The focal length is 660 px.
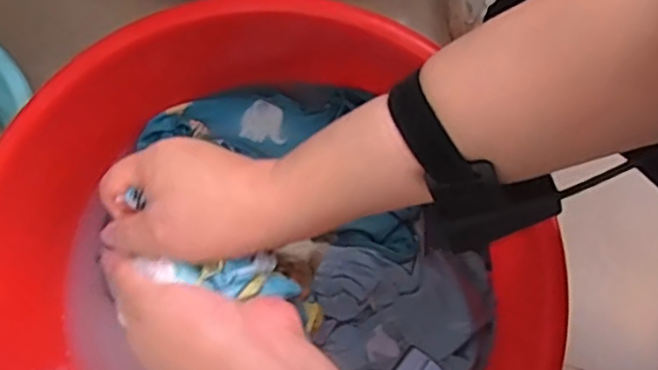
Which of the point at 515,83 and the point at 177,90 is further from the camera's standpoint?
the point at 177,90

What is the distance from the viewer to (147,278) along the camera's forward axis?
14.27 inches

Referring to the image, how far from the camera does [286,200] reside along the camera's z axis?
351 mm

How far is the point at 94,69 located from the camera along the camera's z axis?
685mm

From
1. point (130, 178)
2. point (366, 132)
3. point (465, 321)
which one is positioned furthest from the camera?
point (465, 321)

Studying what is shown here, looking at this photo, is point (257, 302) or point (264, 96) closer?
point (257, 302)

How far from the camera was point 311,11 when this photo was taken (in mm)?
661

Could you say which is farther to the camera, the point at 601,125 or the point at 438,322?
the point at 438,322

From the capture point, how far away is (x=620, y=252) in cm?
73.6

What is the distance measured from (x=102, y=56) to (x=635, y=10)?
1.806 feet

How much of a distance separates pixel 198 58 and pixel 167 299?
1.572 ft

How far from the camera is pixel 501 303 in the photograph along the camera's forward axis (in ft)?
2.31

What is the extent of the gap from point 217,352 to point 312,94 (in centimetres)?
49.6

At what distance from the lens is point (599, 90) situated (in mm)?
293

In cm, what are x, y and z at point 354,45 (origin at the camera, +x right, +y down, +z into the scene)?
(2.8, -14.8, 68.7)

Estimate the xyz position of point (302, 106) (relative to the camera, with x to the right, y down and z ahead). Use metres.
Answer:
(-0.030, -0.095, 0.787)

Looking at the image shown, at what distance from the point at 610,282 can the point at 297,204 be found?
1.741ft

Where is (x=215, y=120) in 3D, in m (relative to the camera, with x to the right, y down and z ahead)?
(-0.135, -0.078, 0.795)

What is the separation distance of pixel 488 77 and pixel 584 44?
0.04m

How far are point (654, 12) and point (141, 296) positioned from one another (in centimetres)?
28.5

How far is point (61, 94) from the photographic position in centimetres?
68.5

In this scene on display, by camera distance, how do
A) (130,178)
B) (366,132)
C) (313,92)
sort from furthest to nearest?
1. (313,92)
2. (130,178)
3. (366,132)

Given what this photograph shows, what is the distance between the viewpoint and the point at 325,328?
71.3 centimetres
